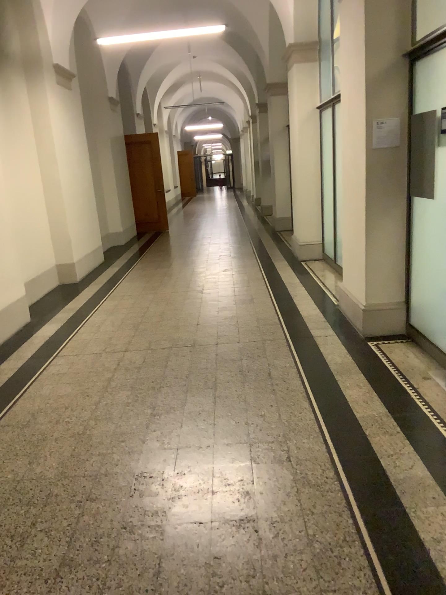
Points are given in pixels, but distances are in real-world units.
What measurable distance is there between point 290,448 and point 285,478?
269 mm

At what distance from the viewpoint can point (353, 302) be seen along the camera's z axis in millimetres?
4387

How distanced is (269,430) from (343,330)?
1.79m

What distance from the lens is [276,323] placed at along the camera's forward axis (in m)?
4.75

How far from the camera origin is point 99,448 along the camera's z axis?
2791mm

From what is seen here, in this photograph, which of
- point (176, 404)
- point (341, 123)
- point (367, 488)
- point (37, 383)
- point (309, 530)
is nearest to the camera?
point (309, 530)

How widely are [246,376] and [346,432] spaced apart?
3.33 ft

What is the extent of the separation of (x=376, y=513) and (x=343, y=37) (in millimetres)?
3665

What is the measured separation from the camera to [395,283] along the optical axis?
4.12m

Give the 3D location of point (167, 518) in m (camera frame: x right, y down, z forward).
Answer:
(-0.25, 0.99, 2.20)

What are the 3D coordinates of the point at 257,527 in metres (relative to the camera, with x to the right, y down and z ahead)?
(0.14, 0.99, 2.10)

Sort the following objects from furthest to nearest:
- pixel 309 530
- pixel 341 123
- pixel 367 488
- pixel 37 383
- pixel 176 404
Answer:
pixel 341 123 > pixel 37 383 > pixel 176 404 > pixel 367 488 > pixel 309 530

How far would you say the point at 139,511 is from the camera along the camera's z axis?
226 cm

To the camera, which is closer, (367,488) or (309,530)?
(309,530)

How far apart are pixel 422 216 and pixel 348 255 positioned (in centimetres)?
84

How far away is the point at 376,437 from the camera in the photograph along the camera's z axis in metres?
2.69

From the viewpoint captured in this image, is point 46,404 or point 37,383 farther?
point 37,383

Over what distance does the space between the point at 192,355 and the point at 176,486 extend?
172 cm

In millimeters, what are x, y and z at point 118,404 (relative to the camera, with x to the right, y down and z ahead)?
(-705, 727, 3307)

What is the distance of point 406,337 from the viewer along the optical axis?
163 inches

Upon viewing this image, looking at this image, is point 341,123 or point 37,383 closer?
point 37,383

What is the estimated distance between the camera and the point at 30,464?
2689 millimetres

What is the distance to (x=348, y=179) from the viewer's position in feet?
14.2
